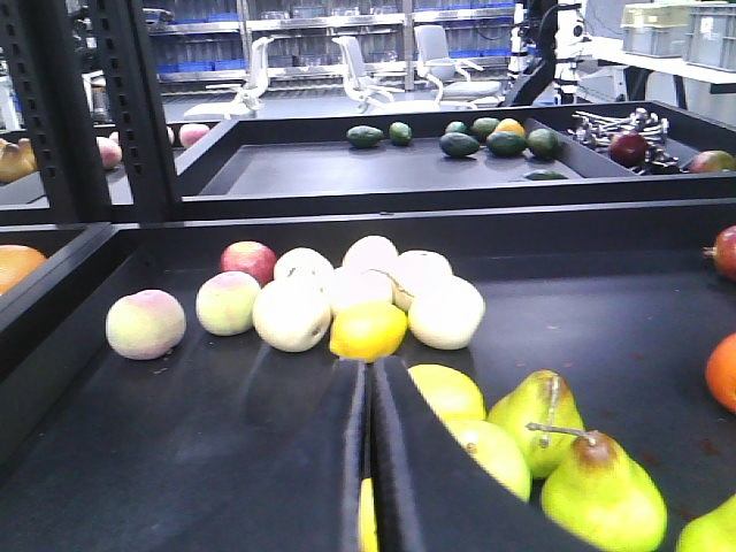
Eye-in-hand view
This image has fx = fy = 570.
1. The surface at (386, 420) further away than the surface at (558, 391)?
No.
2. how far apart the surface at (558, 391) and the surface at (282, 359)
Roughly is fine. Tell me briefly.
Close to 315 millimeters.
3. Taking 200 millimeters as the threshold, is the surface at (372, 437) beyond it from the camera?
No.
